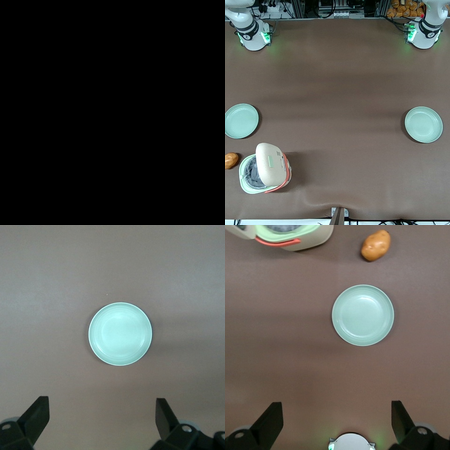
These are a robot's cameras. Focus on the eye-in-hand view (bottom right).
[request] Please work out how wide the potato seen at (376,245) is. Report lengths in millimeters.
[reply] Something like 93 mm.
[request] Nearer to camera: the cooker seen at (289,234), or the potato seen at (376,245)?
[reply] The cooker is nearer.
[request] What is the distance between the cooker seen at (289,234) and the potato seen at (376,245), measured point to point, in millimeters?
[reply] Estimated: 234 mm.
